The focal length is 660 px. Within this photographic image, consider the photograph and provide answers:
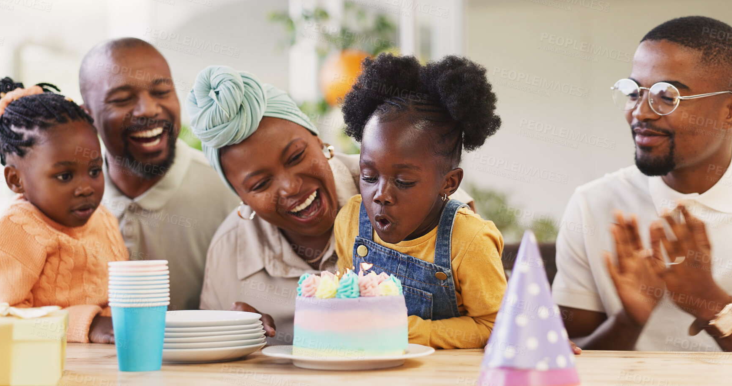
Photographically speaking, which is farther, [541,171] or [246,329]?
[541,171]

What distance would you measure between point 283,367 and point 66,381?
39cm

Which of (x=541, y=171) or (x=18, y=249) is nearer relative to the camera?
(x=18, y=249)

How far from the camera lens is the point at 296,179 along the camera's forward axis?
192 cm

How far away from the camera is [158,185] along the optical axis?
2.43 m

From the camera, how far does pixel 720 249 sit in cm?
219

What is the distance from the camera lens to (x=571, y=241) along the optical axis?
235 centimetres

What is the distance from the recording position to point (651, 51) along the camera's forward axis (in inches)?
85.4

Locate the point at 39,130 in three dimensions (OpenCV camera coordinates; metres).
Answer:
(-0.91, -0.17, 1.82)

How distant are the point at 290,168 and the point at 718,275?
4.75 feet

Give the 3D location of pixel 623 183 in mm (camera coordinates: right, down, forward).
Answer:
(931, -33, 2384)

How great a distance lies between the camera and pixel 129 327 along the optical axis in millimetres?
1203

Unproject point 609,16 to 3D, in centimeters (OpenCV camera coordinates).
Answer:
(185, -134, 500)

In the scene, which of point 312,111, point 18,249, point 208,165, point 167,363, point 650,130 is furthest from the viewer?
point 312,111

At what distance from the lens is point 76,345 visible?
1631 mm

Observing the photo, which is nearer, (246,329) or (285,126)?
(246,329)

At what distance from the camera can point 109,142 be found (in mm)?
2328

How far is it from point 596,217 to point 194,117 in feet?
4.72

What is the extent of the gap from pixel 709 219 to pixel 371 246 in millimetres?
1275

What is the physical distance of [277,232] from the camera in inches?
83.9

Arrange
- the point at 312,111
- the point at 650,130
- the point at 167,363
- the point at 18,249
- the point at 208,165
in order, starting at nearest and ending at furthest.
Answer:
the point at 167,363, the point at 18,249, the point at 650,130, the point at 208,165, the point at 312,111

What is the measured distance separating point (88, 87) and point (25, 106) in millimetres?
513

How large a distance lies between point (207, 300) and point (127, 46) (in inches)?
37.7
